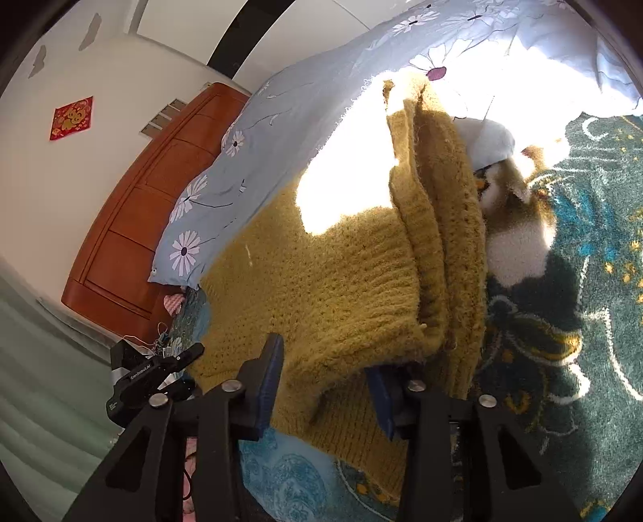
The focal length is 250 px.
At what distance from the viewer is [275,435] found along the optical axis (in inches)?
7.47

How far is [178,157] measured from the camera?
1.07 meters

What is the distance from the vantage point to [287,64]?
129.0cm

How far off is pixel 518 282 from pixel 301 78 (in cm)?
131.2

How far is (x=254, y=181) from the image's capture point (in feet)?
2.41

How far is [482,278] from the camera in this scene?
0.10 m

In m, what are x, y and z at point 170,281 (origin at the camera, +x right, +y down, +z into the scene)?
(-0.569, 0.013, 0.831)

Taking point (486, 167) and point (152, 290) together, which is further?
point (152, 290)

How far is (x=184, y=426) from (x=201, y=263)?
2.762ft

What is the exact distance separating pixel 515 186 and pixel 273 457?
27.5cm

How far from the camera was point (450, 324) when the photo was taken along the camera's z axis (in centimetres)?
9.8

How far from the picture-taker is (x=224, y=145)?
3.712 ft

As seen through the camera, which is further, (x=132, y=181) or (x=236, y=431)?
(x=132, y=181)

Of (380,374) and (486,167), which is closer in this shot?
(380,374)

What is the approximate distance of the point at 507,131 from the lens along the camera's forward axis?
10.8 centimetres

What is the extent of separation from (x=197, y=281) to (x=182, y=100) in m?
1.44

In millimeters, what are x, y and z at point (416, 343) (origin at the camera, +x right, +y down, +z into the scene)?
(35, 24, 84)
